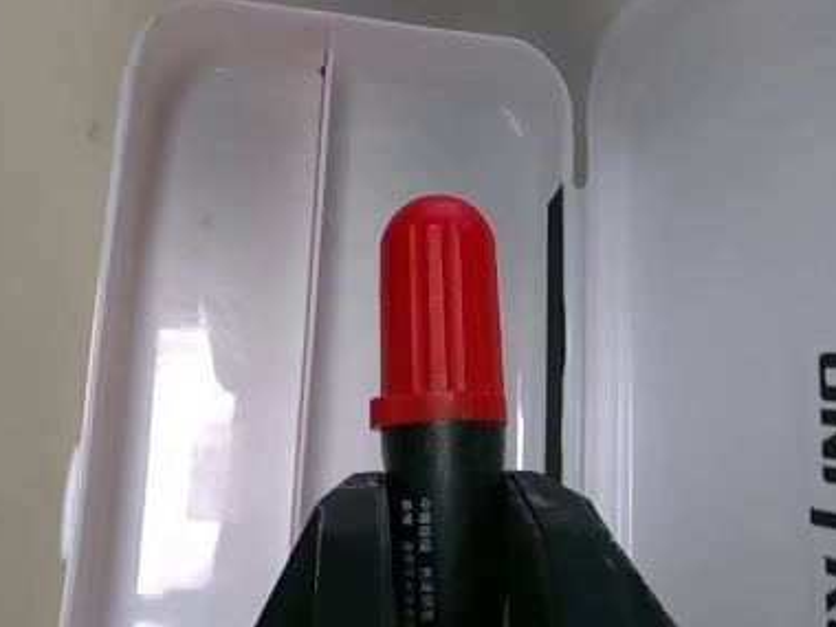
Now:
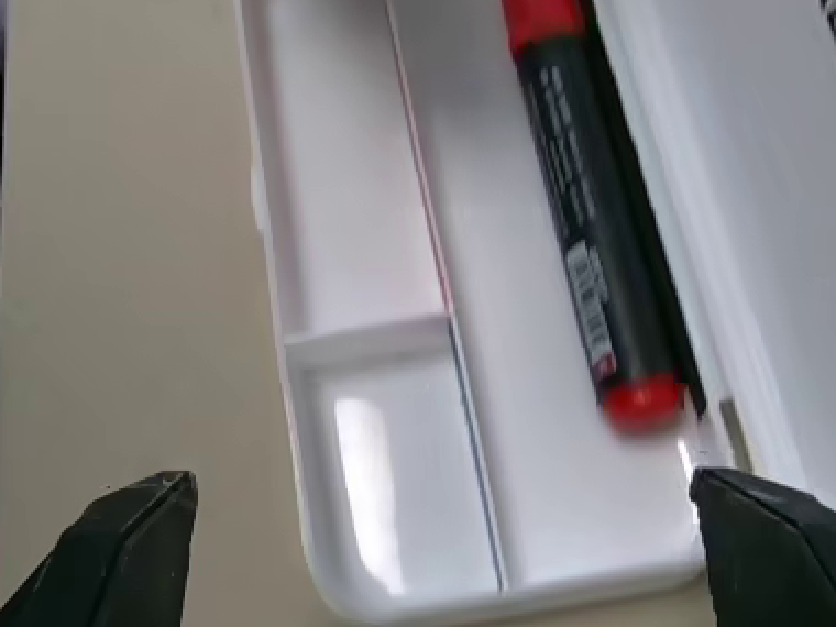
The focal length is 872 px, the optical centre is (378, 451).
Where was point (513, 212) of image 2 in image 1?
hidden
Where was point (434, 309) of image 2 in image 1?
out of view
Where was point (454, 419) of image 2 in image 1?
out of view
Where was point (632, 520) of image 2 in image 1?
out of view
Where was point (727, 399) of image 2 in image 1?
out of view
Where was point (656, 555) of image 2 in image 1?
out of view
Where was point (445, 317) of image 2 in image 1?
out of view
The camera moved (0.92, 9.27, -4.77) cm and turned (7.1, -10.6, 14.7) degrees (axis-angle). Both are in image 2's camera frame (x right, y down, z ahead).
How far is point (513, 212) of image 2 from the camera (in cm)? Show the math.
Same point in image 1: hidden, so can't triangulate
Depth by eye ≈ 20.1 cm
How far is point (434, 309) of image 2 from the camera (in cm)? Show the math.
Same point in image 1: out of view, so can't triangulate
Depth by eye ≈ 19.6 cm
